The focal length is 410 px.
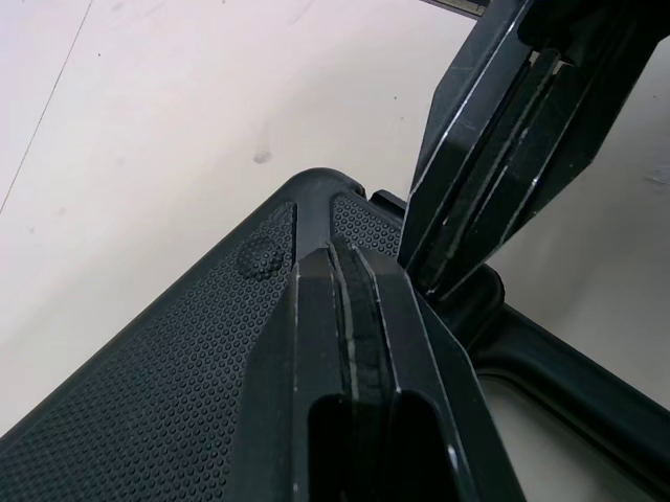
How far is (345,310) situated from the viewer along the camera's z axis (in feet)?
0.212

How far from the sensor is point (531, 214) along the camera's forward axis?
0.261 feet

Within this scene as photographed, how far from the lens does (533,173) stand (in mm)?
79

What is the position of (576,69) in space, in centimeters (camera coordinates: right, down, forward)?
(4.9, -3.7, 8.3)

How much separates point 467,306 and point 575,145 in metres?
0.047

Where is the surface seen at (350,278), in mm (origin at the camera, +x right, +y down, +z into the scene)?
(3, 5, 72)

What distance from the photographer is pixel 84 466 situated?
0.094 m

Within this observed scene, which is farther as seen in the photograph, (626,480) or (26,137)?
(26,137)

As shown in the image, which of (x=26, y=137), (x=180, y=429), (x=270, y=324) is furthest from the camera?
(x=26, y=137)

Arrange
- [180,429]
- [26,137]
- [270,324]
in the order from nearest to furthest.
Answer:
[270,324] → [180,429] → [26,137]

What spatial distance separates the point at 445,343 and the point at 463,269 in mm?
27

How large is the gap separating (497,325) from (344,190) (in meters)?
0.057

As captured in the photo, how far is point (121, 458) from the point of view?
0.093 metres

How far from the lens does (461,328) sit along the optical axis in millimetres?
108

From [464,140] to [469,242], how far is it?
0.068ft

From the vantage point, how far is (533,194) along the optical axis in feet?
0.259

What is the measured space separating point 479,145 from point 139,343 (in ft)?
0.304

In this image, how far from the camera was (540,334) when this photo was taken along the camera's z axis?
110mm

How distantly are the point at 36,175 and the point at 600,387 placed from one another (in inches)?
11.24

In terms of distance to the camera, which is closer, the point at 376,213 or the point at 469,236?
the point at 469,236

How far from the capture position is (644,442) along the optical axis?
0.096 m

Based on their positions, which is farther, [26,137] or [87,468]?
[26,137]

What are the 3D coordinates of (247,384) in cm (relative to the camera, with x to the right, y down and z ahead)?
(-1.3, 1.9, 5.9)
